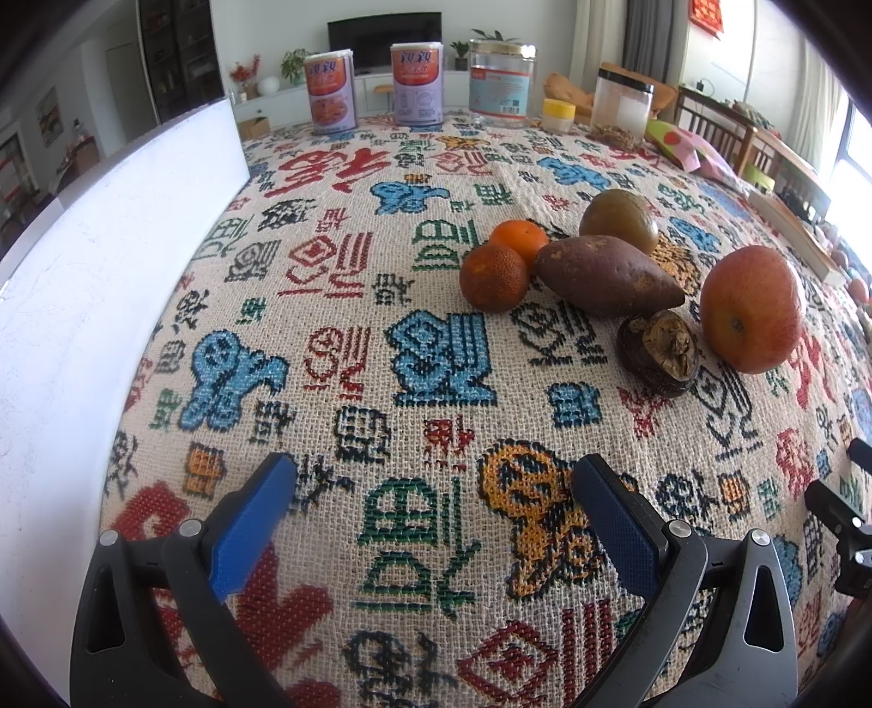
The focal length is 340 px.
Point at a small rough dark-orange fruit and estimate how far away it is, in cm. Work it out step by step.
Location: (495, 279)
Endpoints: (460, 270), (528, 287)
Span in the image = √((528 - 460)² + (287 - 270)²) = 70 px
Physical span ≈ 3.1 cm
Distance from the camera = focal length · physical span / span in the image = 340 · 3.1 / 70 = 15.1 cm
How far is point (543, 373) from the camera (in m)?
0.137
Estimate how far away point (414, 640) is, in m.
0.078
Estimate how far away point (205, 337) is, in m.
0.152
